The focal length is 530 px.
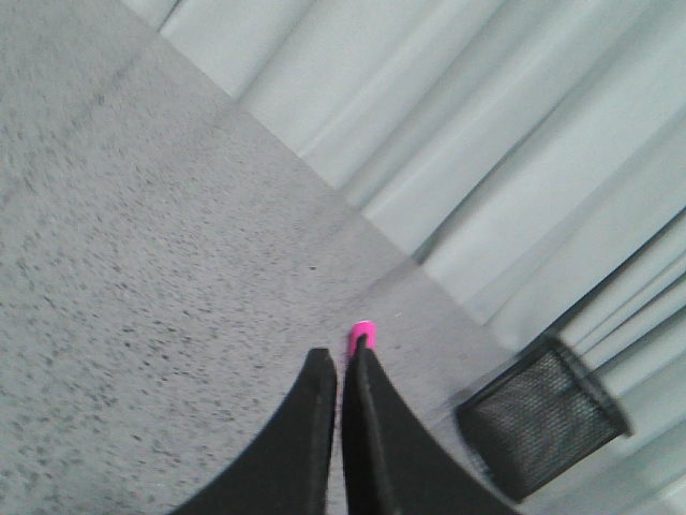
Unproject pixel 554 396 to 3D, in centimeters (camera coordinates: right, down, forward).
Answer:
(15.7, 11.9, 39.6)

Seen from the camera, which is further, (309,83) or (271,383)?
(309,83)

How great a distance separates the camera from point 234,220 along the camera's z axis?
0.367 m

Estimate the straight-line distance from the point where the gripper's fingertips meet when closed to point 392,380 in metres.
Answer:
0.274

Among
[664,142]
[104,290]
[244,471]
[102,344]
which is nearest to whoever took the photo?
[244,471]

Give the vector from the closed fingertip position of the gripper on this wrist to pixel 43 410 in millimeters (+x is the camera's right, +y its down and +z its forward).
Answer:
(-92, 21, 49)

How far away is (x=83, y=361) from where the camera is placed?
190mm

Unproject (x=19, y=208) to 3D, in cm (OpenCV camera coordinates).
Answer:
(-13.4, -1.1, 22.1)

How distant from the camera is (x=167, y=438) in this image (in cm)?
19.3

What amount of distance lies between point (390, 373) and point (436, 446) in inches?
12.38

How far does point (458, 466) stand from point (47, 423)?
142mm

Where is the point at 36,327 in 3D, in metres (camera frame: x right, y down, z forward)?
(-0.106, 0.032, 0.185)

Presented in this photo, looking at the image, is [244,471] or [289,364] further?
[289,364]

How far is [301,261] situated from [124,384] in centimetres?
21.8

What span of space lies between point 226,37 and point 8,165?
0.376 m

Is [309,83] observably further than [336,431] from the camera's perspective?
Yes

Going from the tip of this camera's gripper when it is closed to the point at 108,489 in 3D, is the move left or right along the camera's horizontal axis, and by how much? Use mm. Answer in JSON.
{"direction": "left", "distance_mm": 71}

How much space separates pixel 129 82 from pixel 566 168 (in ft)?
1.599

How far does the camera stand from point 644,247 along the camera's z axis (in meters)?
0.721

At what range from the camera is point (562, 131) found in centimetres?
62.3

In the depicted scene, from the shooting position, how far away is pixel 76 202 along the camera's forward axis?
25.2 centimetres

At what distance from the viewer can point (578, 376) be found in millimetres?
393

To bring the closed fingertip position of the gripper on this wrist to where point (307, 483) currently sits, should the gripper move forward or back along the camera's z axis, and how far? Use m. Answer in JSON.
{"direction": "back", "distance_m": 0.050}

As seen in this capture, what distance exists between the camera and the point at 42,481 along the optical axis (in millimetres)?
150

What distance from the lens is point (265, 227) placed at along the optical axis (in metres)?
0.398

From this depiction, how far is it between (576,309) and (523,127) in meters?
0.294

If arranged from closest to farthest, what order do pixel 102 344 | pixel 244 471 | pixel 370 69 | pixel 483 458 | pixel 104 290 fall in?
1. pixel 244 471
2. pixel 102 344
3. pixel 104 290
4. pixel 483 458
5. pixel 370 69
